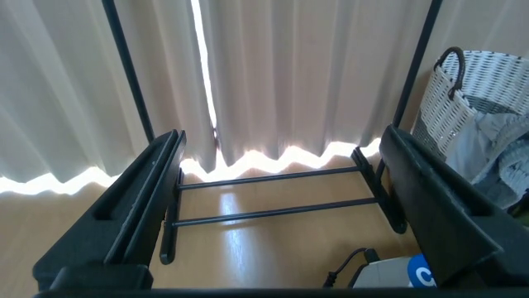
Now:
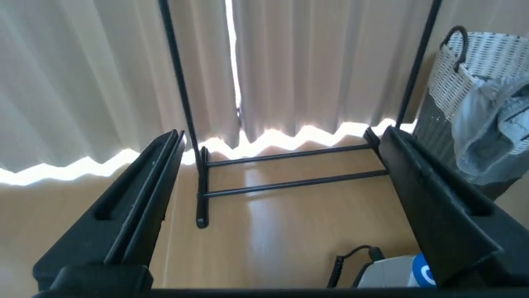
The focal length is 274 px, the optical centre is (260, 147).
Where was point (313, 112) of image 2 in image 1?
[298, 132]
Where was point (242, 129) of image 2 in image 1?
[219, 151]
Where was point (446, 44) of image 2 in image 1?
[441, 65]
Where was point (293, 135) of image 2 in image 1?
[276, 158]
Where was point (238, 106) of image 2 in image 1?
[214, 126]
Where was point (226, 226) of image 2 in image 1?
[194, 262]
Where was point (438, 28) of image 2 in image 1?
[432, 45]
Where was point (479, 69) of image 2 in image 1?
[476, 90]
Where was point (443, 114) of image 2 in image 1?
[436, 145]
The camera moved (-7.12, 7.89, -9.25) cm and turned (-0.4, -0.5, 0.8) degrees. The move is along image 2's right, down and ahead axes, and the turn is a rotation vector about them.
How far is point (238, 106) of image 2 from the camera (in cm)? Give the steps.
Same point in image 1: (214, 126)
Lens distortion: small
With the camera's turn undone = (214, 126) rotated by (0.4, 0.5, -0.8) degrees = (216, 125)
Shift in x = 216 − 238 = -22 px
Pixels from centre = 216 − 260 = -44 px
Depth = (focal length × move right − pixels from centre × move ahead) ÷ shift = (274 × (-7.12) − (-44) × (-9.25)) ÷ (-22) = (-1950.88 − 407) ÷ (-22) = -2357.88 ÷ (-22) = 107.2 cm
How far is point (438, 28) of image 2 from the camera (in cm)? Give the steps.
Same point in image 1: (432, 45)
Lens distortion: small
With the camera's turn undone = (432, 45) rotated by (0.4, 0.5, -0.8) degrees = (434, 40)
Shift in y = 40 − 28 = 12 px
Pixels from centre = 40 − 147 = -107 px
Depth = (focal length × move down − pixels from centre × move ahead) ÷ shift = (274 × 7.89 − (-107) × (-9.25)) ÷ 12 = (2161.86 − 989.75) ÷ 12 = 1172.11 ÷ 12 = 97.7 cm
